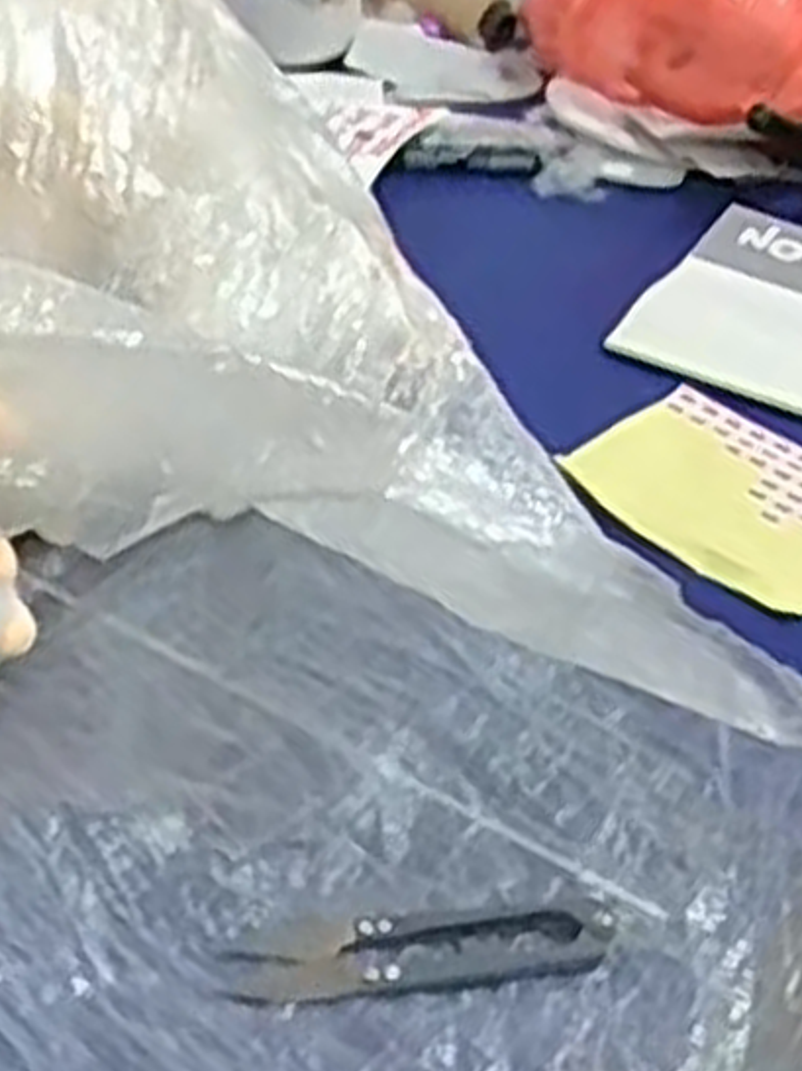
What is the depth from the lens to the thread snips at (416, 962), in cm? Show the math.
Opposite edges: (230, 970), (609, 933)
Physical size across the line of sight ≈ 10.1 cm
Size in pixels = √((609 − 230)² + (970 − 933)²) = 381 px
Focal length ≈ 1570 px
Distance = focal length × physical size ÷ size in pixels = 1570 × 10.1 ÷ 381 = 41.6 cm
